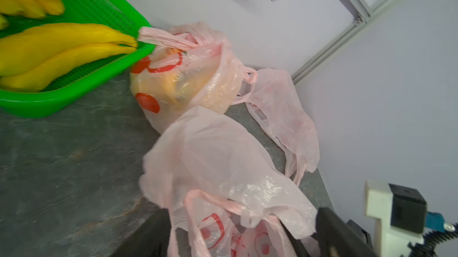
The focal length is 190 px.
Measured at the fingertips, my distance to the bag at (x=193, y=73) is 311 mm.
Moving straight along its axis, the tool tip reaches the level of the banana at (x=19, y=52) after 175 mm.
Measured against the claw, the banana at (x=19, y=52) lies left.
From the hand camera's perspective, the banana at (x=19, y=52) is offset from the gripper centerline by 48 mm up.
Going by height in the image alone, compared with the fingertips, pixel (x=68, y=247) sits lower.
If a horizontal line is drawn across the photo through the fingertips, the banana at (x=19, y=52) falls above it.
